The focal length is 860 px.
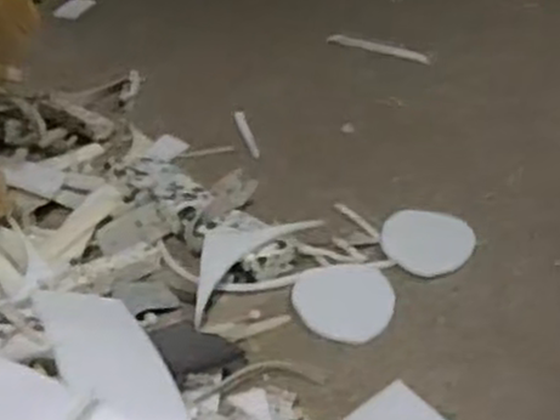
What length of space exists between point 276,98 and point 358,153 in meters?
0.305

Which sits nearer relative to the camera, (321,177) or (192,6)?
(321,177)

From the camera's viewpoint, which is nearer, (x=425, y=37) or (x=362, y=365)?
(x=362, y=365)

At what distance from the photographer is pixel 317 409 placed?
1128mm

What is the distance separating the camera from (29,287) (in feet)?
4.095

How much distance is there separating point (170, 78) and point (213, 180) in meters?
0.467

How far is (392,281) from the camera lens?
1.342 m

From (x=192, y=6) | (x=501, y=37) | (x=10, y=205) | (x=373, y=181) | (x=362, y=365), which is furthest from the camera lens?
(x=192, y=6)

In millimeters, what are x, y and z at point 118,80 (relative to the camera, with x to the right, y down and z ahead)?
(-349, -284, 1930)

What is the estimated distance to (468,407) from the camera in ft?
3.691

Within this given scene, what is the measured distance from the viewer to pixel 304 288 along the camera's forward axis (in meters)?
1.337

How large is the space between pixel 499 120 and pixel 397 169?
287 mm

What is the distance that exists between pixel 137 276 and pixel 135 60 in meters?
0.862

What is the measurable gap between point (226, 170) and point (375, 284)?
44.6cm

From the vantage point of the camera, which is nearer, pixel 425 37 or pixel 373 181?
pixel 373 181

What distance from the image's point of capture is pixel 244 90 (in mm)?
1954

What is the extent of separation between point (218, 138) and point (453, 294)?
2.212ft

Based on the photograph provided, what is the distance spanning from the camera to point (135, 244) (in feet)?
4.625

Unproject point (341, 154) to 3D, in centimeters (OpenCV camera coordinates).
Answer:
(12.3, -11.0, 168.8)

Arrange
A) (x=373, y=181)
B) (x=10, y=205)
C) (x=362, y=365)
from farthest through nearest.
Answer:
(x=373, y=181) > (x=10, y=205) > (x=362, y=365)

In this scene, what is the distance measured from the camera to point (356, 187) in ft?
5.166

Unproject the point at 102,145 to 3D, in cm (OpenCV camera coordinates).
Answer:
(-34.5, -12.9, 174.3)

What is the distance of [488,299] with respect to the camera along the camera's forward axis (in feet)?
4.223
